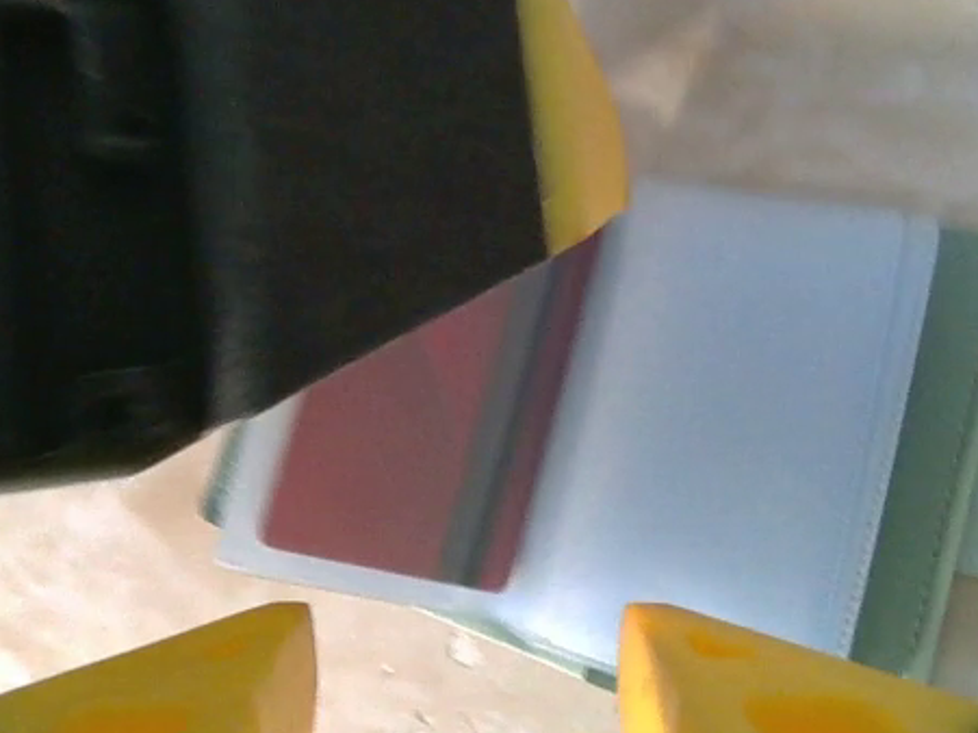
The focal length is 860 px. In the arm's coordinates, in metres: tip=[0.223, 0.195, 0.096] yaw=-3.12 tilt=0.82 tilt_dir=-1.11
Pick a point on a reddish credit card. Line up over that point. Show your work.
Reddish credit card: at (413, 454)
Spot straight below the gripper: (651, 604)
Offset right in the picture: about -0.047 m
Offset up in the picture: about 0.031 m
Picture right, in the arm's axes = (cos(yaw), sin(yaw)) = (cos(-3.12), sin(-3.12)) = (-1.000, -0.022)
Picture up, in the arm's axes = (-sin(yaw), cos(yaw)) = (0.022, -1.000)
Move = offset right * picture right + offset up * picture up = -0.047 * (-1.000, -0.022) + 0.031 * (0.022, -1.000) = (0.048, -0.030) m
New position = tip + move = (0.223, 0.195) + (0.048, -0.030) = (0.271, 0.165) m
Length of the move = sqrt(0.048^2 + (-0.030)^2) = 0.057 m
Lined up already (within 0.02 m)? 0.057 >= 0.02, so no
